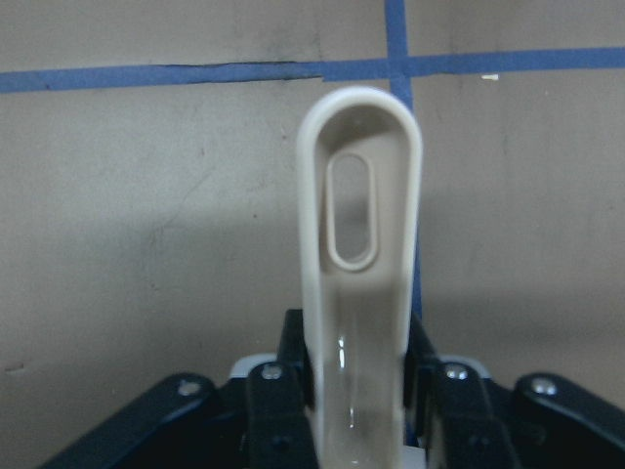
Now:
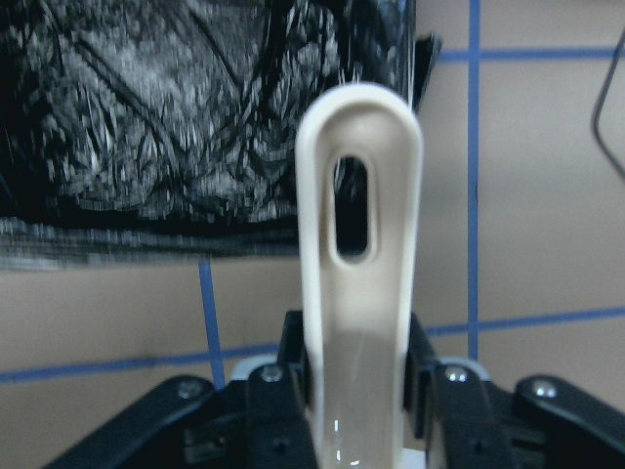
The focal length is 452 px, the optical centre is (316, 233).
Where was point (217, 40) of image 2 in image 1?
out of view
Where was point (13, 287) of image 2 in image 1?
out of view
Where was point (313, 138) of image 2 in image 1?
moved
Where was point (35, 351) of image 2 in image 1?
[118, 48]
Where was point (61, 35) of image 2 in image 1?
out of view
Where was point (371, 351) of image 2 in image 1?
moved
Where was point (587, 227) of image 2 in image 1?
out of view
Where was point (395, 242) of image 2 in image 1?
moved
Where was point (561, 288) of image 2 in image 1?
out of view
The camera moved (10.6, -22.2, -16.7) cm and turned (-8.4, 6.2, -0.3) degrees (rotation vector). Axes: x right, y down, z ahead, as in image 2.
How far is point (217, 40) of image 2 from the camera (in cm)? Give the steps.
In image 1: out of view, so can't triangulate
Depth ≈ 35.4 cm
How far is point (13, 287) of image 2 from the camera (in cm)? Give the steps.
In image 1: out of view, so can't triangulate
Depth ≈ 36.0 cm
